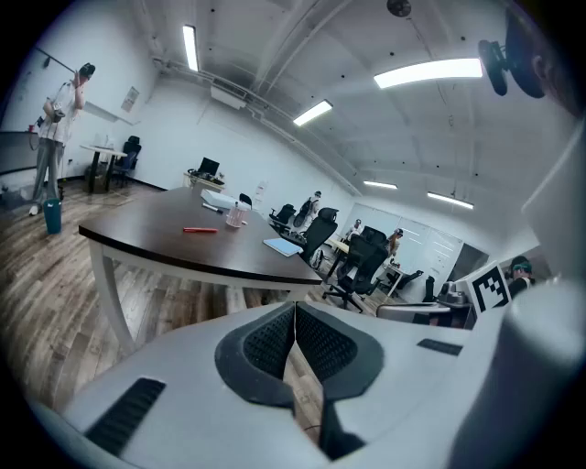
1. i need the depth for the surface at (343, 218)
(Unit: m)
6.224 m
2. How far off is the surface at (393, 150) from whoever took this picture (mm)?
3197 mm
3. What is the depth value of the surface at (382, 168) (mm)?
4414 mm
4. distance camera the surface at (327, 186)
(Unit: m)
5.271 m
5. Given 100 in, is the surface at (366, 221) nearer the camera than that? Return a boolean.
False
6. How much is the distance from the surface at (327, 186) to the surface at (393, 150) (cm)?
267.8 cm
